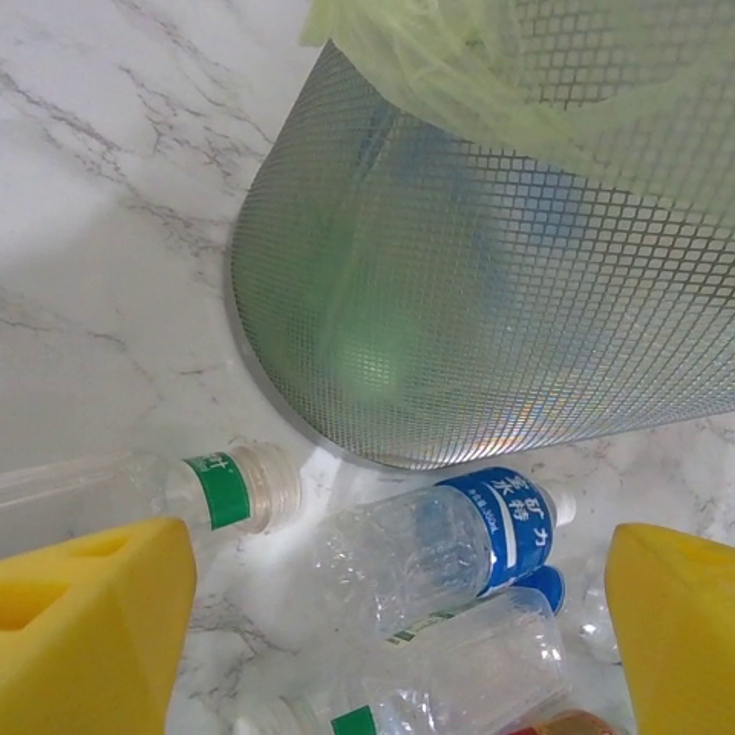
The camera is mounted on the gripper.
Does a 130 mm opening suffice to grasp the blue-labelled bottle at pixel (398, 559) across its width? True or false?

True.

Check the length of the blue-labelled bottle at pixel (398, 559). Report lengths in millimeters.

About 164 mm.

